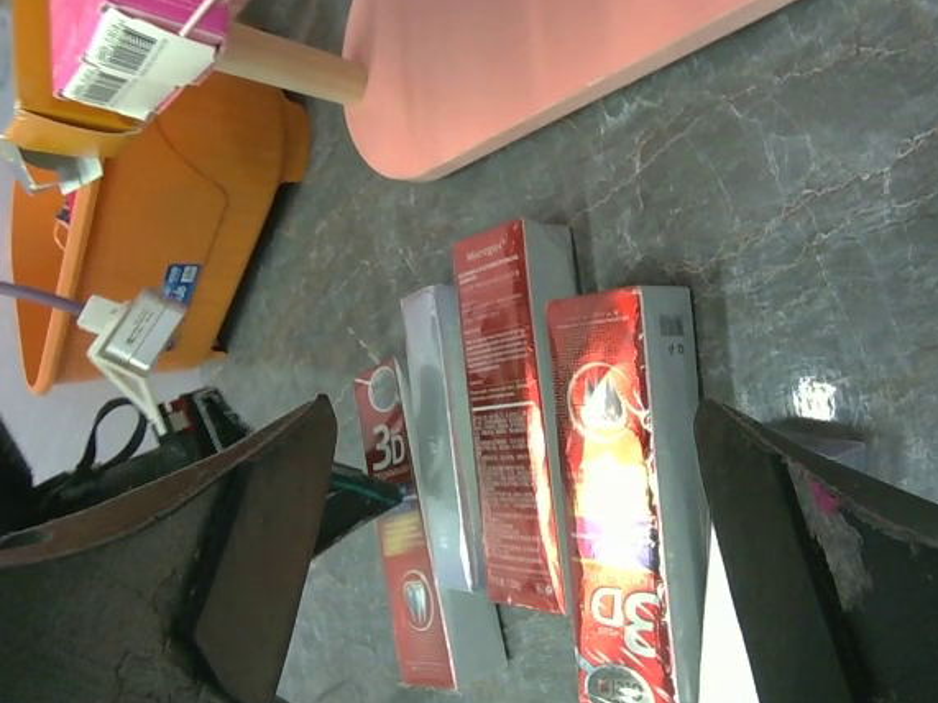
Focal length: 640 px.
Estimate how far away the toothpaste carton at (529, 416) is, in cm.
31.3
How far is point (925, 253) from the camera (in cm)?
23.1
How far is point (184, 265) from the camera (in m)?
0.560
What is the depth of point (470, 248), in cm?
34.8
